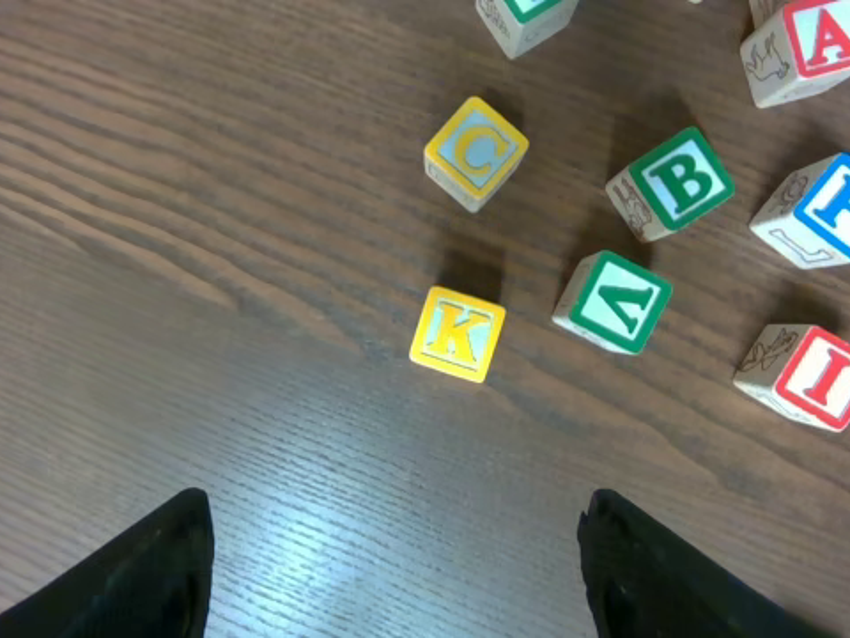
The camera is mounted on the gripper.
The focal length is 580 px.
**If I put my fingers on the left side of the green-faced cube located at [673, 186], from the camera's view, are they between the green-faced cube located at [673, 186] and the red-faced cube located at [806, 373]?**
no

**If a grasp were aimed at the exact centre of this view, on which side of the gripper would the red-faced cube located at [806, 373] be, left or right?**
right

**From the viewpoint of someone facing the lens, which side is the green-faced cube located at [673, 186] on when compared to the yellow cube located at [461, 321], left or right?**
left

